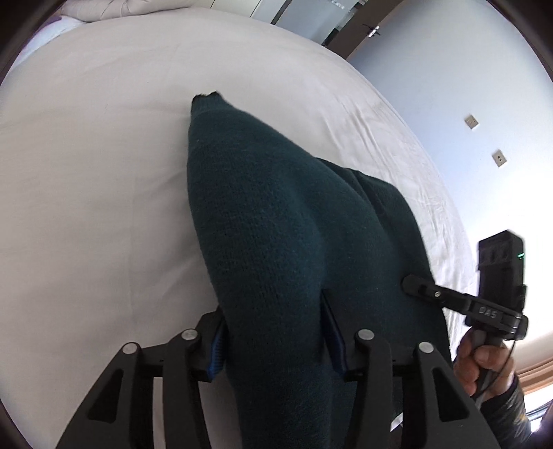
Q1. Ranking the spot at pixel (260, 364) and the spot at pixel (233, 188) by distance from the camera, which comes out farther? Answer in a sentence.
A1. My answer is the spot at pixel (233, 188).

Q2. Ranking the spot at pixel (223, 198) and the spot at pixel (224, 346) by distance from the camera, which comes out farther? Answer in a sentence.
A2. My answer is the spot at pixel (223, 198).

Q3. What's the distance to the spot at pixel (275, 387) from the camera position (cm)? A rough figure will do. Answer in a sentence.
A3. It's roughly 8 centimeters from the lens.

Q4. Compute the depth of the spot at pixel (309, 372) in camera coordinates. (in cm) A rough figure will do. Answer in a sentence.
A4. I'd estimate 9 centimeters.

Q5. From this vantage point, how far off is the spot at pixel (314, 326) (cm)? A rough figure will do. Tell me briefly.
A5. Somewhere near 9 centimeters.

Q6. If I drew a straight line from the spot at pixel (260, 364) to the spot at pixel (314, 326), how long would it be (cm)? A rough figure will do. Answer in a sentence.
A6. It comes to 3 centimeters.

